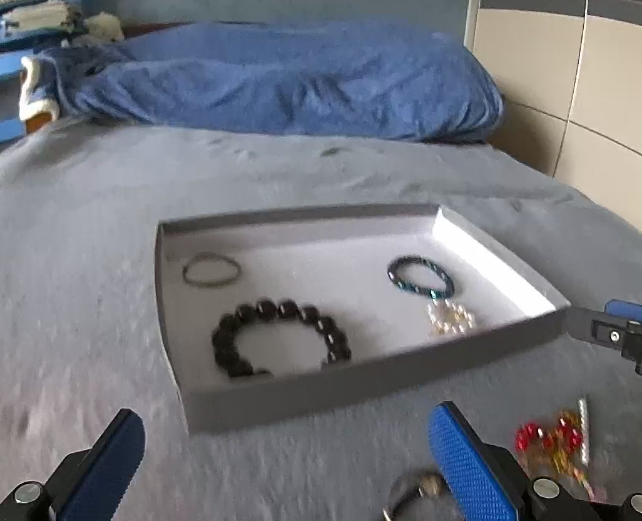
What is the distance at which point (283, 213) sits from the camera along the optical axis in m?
0.34

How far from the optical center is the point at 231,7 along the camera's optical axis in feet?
4.69

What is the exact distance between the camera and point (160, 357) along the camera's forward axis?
214mm

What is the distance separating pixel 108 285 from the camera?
27.1cm

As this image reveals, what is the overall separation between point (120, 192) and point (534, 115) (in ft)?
5.67

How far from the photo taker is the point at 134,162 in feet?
1.89

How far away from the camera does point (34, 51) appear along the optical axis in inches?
35.39

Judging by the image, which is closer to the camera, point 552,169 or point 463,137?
point 463,137

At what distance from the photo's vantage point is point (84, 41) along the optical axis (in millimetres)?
1186

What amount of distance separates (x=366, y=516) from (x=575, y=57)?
5.847 ft

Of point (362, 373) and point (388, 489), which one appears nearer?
point (388, 489)

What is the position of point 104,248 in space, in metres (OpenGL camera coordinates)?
(-0.201, 0.016, -0.322)

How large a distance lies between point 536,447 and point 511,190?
629 millimetres

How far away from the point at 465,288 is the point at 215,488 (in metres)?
0.27

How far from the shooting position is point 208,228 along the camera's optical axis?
0.32m

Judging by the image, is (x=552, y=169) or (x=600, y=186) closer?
(x=600, y=186)

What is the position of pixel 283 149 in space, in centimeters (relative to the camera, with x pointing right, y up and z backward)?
(-6.7, 20.7, -69.5)

